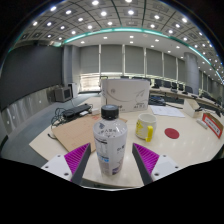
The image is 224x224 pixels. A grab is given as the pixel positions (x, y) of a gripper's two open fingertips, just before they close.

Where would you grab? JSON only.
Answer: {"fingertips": [[91, 128], [125, 117]]}

